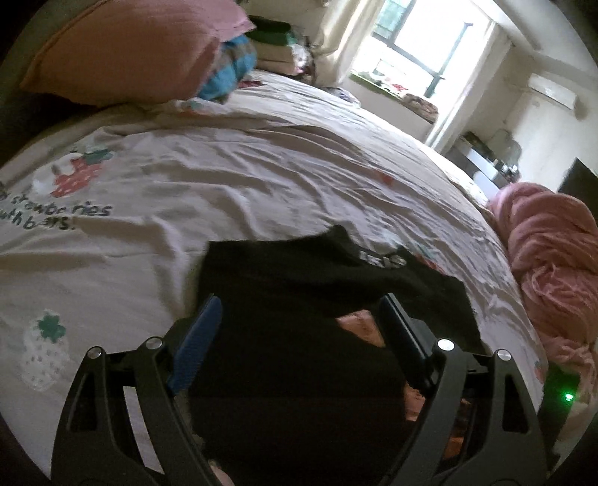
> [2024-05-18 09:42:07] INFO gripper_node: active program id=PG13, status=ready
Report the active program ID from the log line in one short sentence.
The active program ID is PG13.
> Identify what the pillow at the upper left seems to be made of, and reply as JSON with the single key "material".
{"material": "fabric"}
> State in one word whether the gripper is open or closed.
Open
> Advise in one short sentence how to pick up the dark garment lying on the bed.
Pinch a fold of the fabric gently and lift it slowly so it doesn't drag or bunch up.
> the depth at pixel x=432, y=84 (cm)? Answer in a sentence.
It's 247.5 cm away.
